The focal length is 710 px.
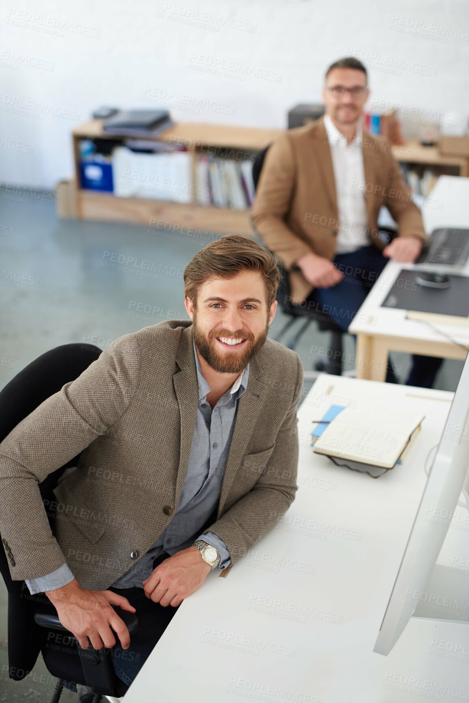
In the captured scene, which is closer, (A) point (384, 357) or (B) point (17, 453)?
(B) point (17, 453)

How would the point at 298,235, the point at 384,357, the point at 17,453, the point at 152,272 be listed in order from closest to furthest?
the point at 17,453, the point at 384,357, the point at 298,235, the point at 152,272

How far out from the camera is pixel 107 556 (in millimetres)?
1544

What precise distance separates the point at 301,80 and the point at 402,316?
10.0 feet

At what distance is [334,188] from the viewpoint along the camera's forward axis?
129 inches

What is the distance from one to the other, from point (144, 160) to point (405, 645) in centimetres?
439

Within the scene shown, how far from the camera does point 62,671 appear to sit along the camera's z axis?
1.50 meters

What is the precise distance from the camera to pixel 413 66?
15.9 feet

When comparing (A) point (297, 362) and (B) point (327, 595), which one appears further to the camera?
(A) point (297, 362)

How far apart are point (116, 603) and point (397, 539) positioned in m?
0.63

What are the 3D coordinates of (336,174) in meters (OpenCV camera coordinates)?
(0.50, -0.87, 3.45)

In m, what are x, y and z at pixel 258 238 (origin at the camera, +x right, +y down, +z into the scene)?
(0.18, -0.82, 5.12)

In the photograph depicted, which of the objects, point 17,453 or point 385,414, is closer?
point 17,453

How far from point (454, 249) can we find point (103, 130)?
2.94 m

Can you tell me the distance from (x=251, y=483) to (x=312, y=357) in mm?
2189

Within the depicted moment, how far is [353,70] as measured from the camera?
10.5ft

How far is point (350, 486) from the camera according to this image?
1.73 m

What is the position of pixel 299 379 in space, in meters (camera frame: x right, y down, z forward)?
(0.16, 0.07, 1.70)

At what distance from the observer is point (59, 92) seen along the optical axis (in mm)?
5547

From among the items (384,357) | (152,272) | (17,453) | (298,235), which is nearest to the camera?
(17,453)

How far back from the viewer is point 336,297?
3.16 meters

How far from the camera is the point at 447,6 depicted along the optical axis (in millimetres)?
4625

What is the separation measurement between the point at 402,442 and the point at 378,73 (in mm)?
3831
